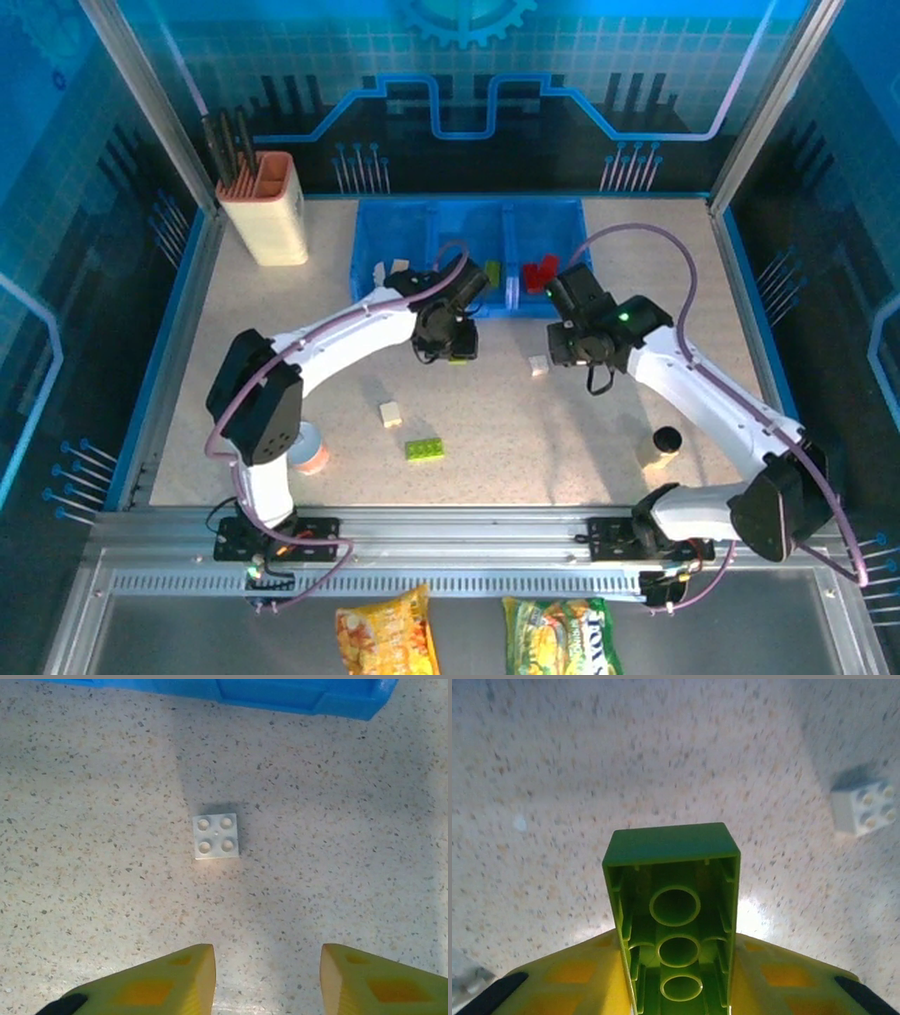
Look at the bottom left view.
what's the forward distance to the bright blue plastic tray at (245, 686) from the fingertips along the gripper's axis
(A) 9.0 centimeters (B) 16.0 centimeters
(B) 16.0 centimeters
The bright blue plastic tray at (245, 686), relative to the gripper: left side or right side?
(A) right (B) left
(B) left
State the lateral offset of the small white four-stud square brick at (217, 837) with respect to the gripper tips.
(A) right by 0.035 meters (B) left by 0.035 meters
(B) left by 0.035 meters
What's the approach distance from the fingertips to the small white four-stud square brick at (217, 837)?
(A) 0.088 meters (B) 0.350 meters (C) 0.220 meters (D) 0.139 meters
(D) 0.139 meters
